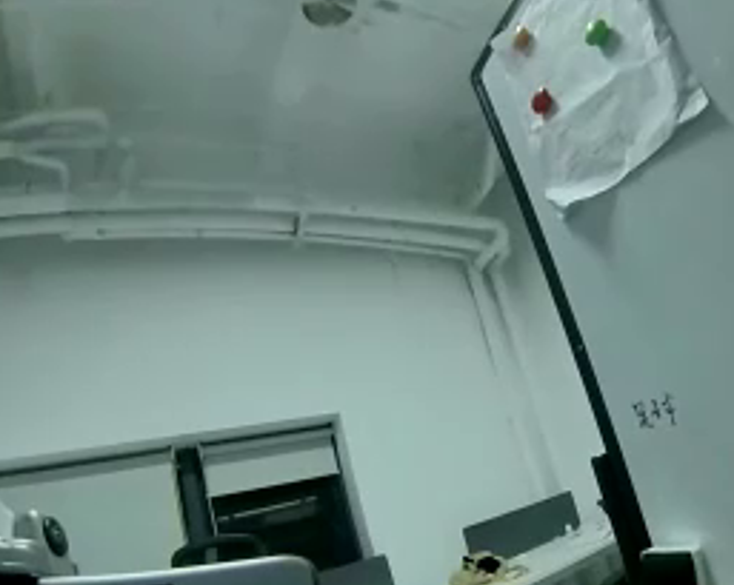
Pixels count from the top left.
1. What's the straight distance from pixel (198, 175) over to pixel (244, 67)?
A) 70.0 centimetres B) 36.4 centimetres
A
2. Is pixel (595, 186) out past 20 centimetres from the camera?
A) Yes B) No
A
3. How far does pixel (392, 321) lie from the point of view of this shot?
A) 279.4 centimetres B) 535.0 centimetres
A
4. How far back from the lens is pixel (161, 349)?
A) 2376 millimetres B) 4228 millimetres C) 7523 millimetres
A
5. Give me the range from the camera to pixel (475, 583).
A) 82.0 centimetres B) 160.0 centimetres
B
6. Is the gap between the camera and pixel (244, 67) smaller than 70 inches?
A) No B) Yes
A
